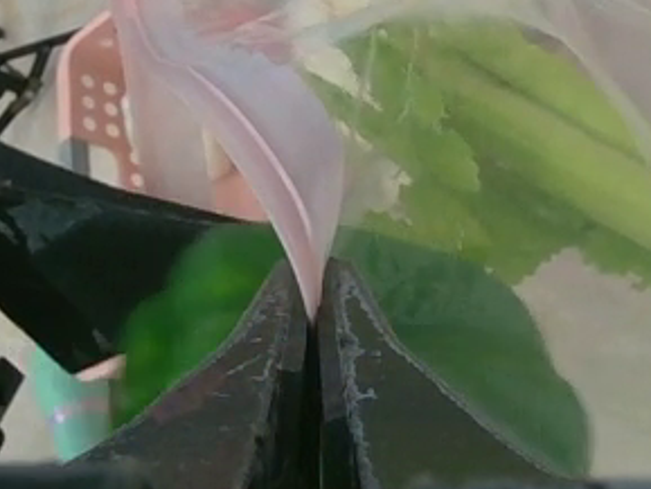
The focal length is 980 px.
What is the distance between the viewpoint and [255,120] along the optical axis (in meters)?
0.163

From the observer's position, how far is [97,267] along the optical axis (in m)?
0.221

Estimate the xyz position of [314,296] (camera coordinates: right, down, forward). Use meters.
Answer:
(-0.001, 0.006, 0.129)

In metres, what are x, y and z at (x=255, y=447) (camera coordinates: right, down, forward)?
(-0.006, 0.016, 0.080)

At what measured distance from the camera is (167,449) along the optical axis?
0.080m

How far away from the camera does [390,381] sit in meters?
0.097

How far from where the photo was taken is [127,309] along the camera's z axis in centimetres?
22.6

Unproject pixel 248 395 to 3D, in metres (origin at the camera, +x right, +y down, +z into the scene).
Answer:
(-0.007, 0.014, 0.093)

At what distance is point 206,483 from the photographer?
0.071m

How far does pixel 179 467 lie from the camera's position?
0.250ft

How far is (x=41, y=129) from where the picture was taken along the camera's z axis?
728 mm

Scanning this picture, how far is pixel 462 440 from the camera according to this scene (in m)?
0.083
